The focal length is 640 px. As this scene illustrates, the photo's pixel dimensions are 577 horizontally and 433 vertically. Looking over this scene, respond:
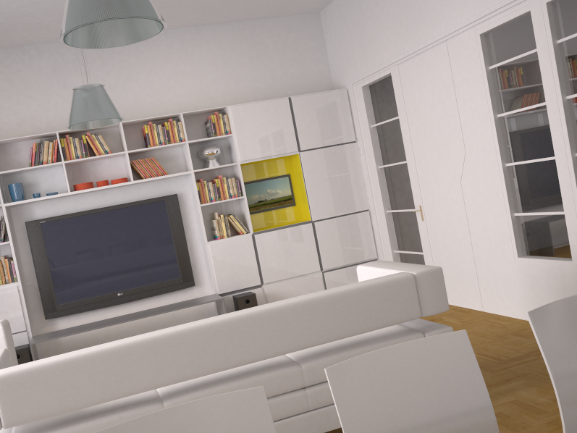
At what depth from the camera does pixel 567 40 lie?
4.50 m

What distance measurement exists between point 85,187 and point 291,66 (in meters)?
2.89

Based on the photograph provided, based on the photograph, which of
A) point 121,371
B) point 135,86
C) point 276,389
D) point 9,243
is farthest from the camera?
point 135,86

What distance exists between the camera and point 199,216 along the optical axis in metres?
7.14

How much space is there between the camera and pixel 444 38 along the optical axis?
569 centimetres

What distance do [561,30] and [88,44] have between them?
3268 mm

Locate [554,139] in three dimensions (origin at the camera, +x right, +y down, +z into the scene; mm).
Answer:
(1912, -555, 4727)

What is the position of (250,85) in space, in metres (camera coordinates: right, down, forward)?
(-0.46, -1.57, 7.70)

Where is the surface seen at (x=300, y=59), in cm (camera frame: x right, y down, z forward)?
(14, -192, 791)

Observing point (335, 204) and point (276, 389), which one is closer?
point (276, 389)

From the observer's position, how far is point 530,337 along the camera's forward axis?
4.91m

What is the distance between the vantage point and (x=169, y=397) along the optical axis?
128 inches

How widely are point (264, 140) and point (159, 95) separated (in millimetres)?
1320

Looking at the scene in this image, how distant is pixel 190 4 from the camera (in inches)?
262

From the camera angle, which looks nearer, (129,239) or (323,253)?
(129,239)

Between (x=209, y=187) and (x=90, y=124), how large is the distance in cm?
206

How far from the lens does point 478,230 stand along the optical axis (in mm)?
5798

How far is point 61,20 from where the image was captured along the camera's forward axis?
6.30 meters

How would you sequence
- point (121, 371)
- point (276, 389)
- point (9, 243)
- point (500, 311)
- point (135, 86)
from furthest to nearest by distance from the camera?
point (135, 86) → point (9, 243) → point (500, 311) → point (276, 389) → point (121, 371)

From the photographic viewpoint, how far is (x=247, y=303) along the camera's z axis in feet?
22.7

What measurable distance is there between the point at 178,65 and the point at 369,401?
620 centimetres

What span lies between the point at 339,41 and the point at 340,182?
166 cm

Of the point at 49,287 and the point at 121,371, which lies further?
the point at 49,287
